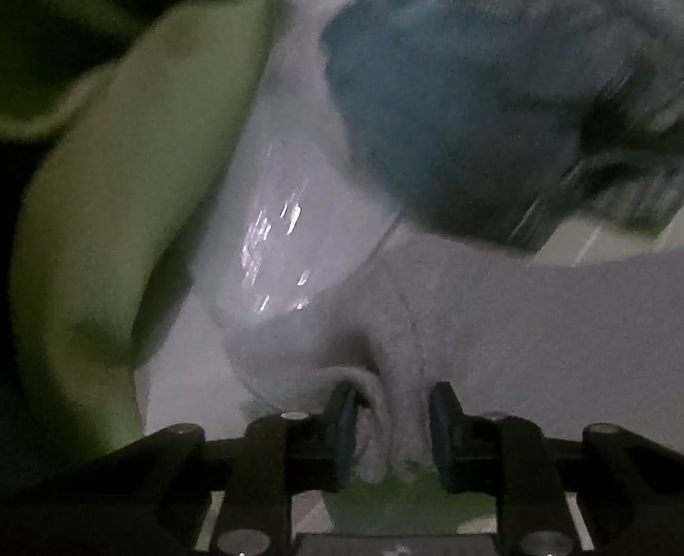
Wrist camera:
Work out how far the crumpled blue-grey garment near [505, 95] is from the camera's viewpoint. Approximately 25.8 cm.
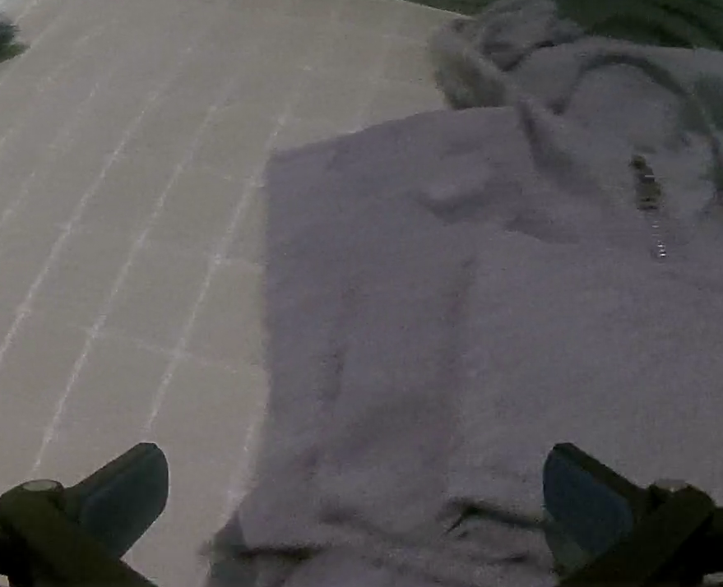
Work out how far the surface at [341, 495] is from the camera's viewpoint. Approximately 18.2 cm.
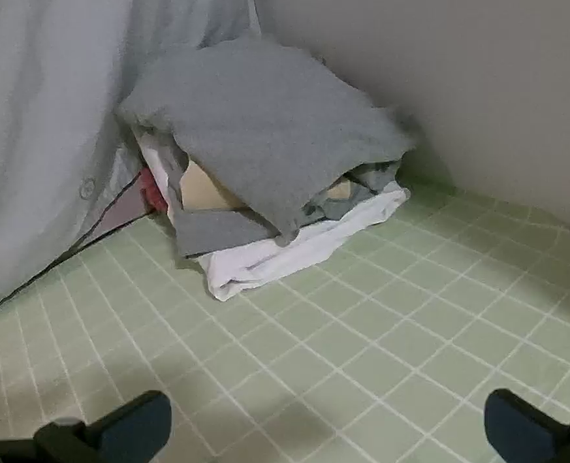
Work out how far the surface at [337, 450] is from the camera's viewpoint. Approximately 30.1 cm.
